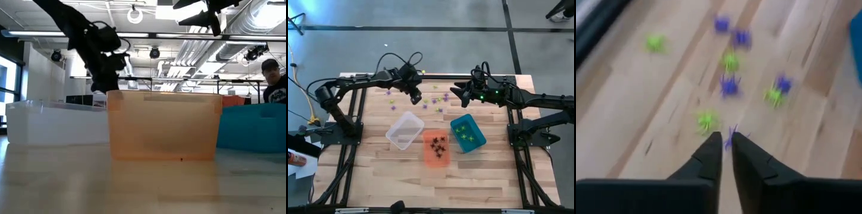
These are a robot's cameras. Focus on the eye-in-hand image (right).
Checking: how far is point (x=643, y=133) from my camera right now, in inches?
7.8in
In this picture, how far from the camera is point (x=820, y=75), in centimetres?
25.9cm
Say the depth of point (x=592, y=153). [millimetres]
183mm
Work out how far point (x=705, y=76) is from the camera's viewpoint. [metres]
0.227m
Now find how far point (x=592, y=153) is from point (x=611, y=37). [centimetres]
13.0cm
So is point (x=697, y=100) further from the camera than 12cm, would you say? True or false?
true
